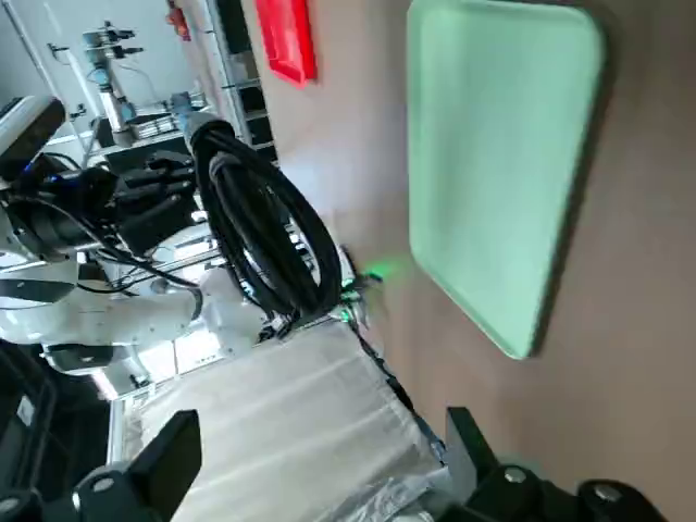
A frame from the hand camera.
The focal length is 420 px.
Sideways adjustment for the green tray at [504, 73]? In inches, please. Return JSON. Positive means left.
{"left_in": -6.0}

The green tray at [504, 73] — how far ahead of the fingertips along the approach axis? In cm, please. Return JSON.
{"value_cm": 26.3}

